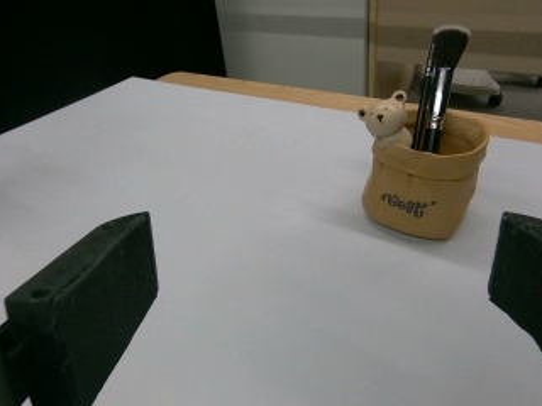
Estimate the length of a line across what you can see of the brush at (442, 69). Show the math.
Actual span ≈ 8.3 cm
Opposite edges: (423, 139), (455, 25)
Span in the image = sqrt((455 - 423)^2 + (139 - 25)^2) = 118 px
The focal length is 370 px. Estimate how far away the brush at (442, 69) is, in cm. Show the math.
Distance from the camera = focal length * actual span / span in the image = 370 * 8.3 / 118 = 26.0 cm
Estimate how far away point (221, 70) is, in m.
1.69
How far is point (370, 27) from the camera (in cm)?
142.2
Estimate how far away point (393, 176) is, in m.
0.26
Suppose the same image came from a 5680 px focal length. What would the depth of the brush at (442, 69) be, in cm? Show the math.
Distance from the camera = focal length * actual span / span in the image = 5680 * 8.3 / 118 = 399.5 cm
